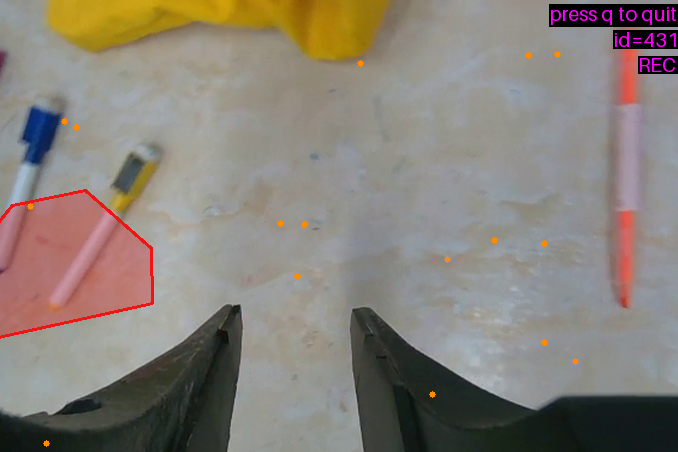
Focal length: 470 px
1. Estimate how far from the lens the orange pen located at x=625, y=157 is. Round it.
~22 cm
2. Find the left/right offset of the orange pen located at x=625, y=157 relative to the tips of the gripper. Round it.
right by 15 cm
